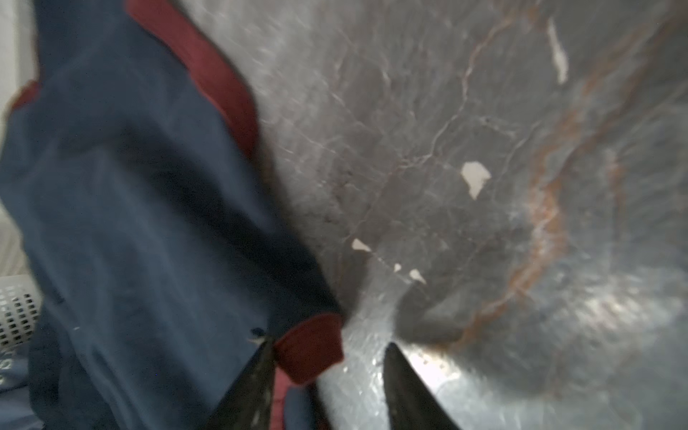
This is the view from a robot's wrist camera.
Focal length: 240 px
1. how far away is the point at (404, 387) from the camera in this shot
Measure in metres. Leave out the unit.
0.067
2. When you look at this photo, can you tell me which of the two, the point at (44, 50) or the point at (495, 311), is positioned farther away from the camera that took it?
point at (44, 50)
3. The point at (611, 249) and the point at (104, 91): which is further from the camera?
point at (104, 91)
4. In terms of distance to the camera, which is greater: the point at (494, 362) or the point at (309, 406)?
point at (309, 406)
